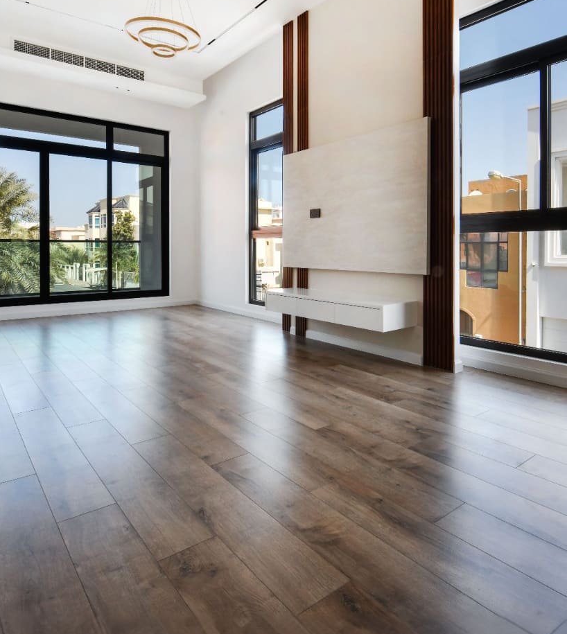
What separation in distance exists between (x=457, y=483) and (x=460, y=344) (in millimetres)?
2679

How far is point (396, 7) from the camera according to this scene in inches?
206

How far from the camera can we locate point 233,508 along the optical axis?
222 cm

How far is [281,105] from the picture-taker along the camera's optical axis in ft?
24.9

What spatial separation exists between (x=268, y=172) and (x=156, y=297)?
3016mm

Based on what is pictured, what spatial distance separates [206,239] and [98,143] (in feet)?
7.30

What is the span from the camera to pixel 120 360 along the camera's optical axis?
517 cm

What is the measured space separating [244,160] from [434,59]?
4.15 m

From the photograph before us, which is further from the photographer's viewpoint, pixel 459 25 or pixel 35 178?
pixel 35 178

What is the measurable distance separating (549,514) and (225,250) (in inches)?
295

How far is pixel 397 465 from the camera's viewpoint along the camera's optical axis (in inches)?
103

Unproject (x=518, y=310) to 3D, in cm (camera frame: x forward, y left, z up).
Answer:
(538, -248, 5)

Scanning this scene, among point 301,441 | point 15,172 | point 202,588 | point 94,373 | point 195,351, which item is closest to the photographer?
point 202,588

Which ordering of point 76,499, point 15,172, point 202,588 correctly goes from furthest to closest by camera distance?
point 15,172, point 76,499, point 202,588

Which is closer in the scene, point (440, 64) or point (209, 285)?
point (440, 64)

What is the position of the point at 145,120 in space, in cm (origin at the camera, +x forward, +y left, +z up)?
(935, 226, 326)

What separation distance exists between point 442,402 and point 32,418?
2.73 metres

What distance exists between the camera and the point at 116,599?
1.65m

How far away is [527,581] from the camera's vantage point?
164cm

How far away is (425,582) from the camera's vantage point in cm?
167

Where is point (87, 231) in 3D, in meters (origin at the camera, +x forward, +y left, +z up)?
(8.92, 3.08, 1.33)

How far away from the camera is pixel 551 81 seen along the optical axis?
412cm

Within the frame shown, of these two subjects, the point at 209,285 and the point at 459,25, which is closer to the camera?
the point at 459,25
